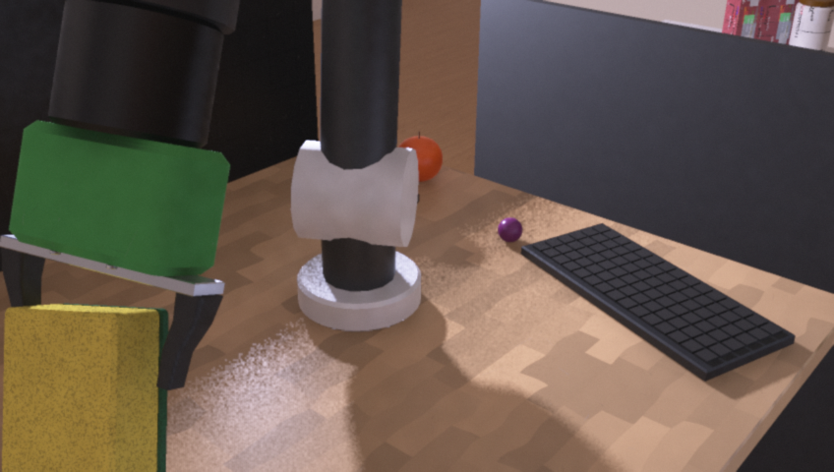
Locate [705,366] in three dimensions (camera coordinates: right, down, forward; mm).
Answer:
(283, 128, 882)

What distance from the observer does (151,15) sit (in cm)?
38.6

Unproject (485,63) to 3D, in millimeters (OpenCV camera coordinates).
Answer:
(129, -326, 1694)

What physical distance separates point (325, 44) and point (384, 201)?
165 millimetres

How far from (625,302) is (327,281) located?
0.325m

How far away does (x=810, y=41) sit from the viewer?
2107 millimetres

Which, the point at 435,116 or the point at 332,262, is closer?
the point at 332,262

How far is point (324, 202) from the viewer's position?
90.7 centimetres

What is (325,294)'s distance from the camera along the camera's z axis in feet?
3.138

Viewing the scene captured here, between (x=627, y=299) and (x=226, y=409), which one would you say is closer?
(x=226, y=409)

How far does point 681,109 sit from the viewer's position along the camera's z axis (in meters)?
1.468

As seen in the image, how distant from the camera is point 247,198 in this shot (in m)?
1.252

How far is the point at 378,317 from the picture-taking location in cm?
94.8

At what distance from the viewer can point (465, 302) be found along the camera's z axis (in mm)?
1011

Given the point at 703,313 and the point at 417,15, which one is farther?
the point at 417,15

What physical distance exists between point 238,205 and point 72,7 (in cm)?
84.7

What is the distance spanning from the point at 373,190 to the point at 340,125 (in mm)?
72

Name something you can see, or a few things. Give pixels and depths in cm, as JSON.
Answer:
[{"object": "ball", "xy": [509, 229], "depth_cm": 112.0}]
